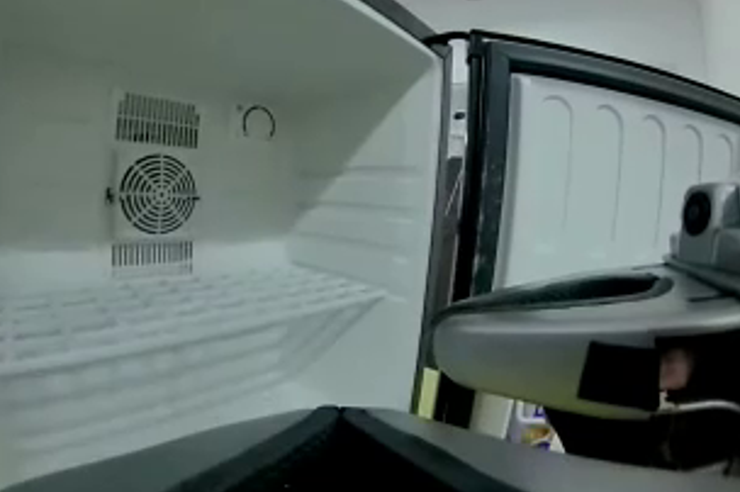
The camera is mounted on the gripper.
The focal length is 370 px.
the fan vent at pixel (159, 123) camera distance (cm): 34.7
distance between the round fan grille at pixel (159, 196) and the fan vent at pixel (159, 123) (cm): 7.5
estimated width of the round fan grille (cm): 7.7
camera depth of the round fan grille (cm): 35.3
